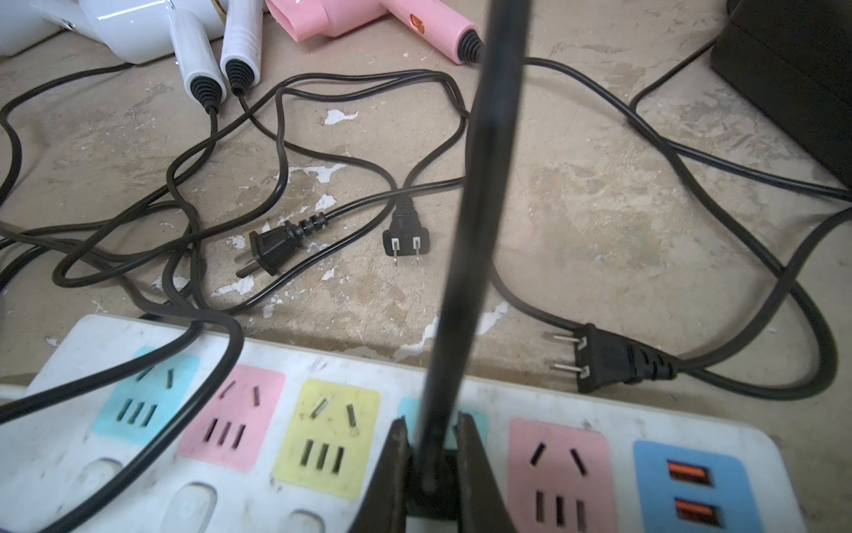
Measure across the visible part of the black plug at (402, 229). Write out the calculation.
Actual size ≈ 2.5 cm
Edges: (382, 240), (419, 221)
Apparent size = √((419 − 382)² + (240 − 221)²) = 42 px
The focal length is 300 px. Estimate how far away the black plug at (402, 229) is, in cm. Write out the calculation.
Depth = focal length × actual size ÷ apparent size = 300 × 2.5 ÷ 42 = 17.9 cm
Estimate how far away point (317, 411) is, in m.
0.12
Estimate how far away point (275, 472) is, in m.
0.11
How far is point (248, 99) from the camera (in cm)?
29.8
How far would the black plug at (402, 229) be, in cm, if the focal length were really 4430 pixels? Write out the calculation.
Depth = focal length × actual size ÷ apparent size = 4430 × 2.5 ÷ 42 = 263.7 cm
